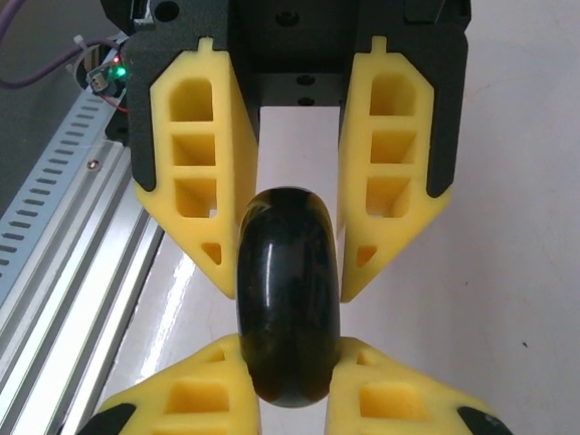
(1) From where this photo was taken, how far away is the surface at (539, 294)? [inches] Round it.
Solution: 12 in.
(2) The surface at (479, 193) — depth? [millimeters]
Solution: Approximately 337 mm.
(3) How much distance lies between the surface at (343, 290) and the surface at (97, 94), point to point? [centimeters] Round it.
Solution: Roughly 38 cm in a straight line.
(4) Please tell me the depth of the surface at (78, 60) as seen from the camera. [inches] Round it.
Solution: Its depth is about 16 in.
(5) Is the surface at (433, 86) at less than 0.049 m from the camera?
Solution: no
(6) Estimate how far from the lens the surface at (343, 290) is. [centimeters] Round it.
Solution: Its depth is about 10 cm.
